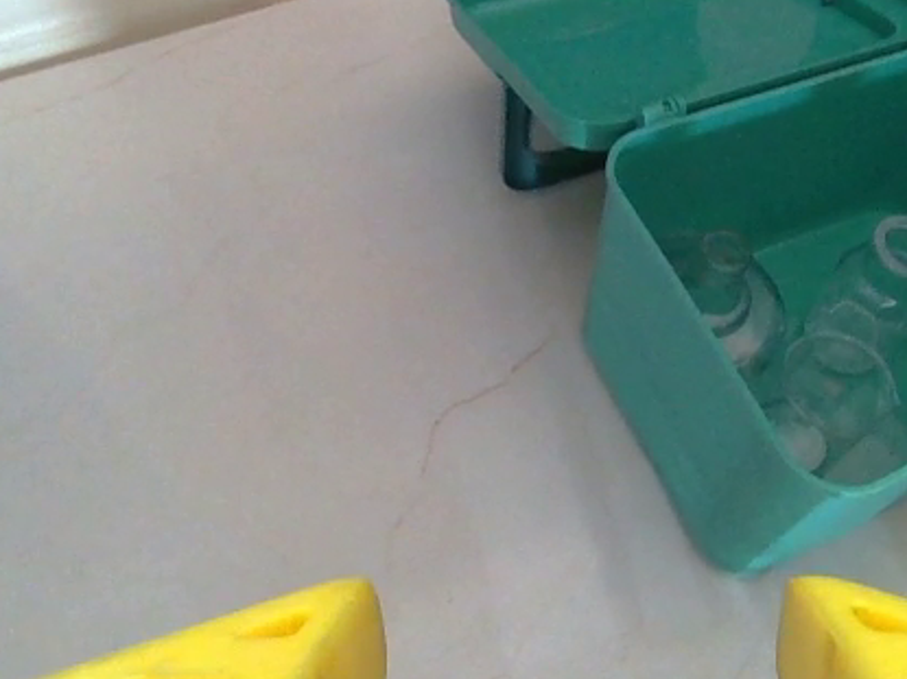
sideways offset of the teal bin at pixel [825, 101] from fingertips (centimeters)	10.7 right
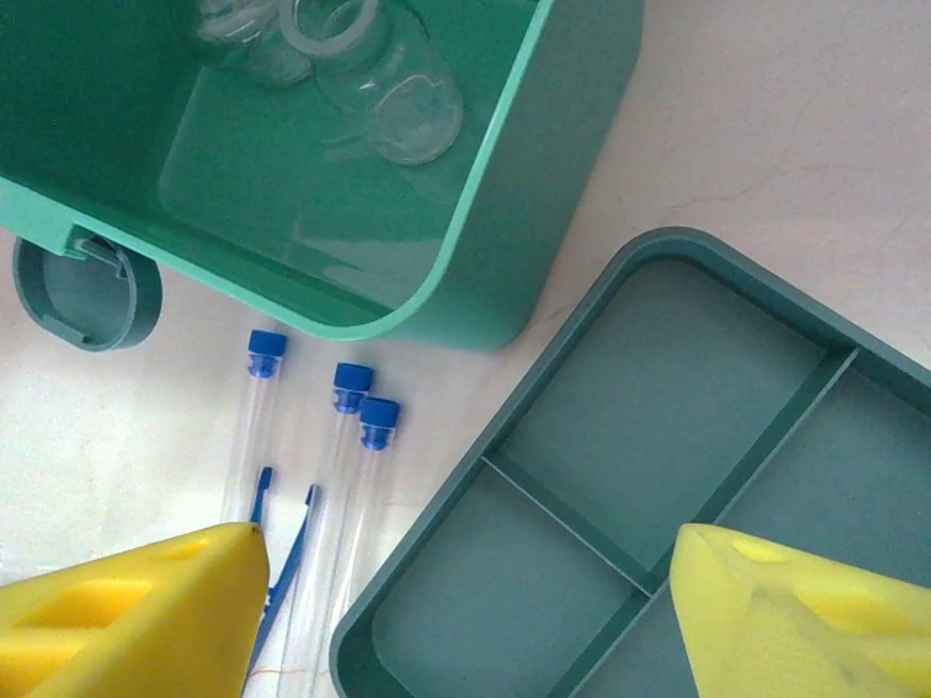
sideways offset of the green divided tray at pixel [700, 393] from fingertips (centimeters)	8.5 right
